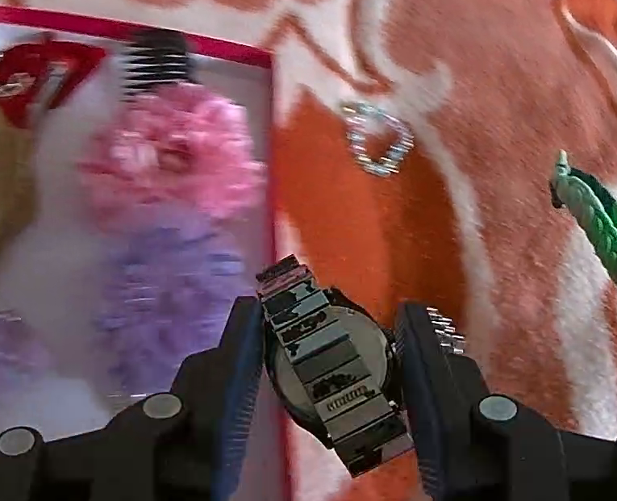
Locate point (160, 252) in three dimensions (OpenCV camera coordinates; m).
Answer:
(-0.059, 0.002, 0.192)

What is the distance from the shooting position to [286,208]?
11.67 inches

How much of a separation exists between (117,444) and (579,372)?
0.949 ft

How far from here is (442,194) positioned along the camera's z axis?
1.154 feet

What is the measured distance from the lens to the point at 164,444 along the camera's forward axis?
0.08m

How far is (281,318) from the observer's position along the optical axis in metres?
0.12

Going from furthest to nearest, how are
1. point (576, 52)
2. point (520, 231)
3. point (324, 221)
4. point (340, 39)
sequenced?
point (576, 52)
point (340, 39)
point (520, 231)
point (324, 221)

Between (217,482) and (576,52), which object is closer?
(217,482)

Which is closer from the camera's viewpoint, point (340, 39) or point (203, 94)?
point (203, 94)

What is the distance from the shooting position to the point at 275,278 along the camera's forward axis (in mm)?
129

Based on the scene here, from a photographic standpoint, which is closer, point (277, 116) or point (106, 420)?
point (106, 420)

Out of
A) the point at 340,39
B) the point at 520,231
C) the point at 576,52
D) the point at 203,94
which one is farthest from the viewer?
the point at 576,52

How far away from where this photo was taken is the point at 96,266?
0.761ft

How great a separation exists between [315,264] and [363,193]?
73 mm

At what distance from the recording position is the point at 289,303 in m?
0.12

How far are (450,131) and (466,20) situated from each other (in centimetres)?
15.6

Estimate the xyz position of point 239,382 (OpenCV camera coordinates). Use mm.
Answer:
(-14, 26, 96)

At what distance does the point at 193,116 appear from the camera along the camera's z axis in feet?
0.77

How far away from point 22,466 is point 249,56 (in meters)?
0.30

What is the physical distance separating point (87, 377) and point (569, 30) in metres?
0.61

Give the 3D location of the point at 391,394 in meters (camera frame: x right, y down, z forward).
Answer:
(0.019, 0.034, 0.110)

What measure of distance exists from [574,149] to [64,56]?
422 millimetres

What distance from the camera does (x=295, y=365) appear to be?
0.11 m
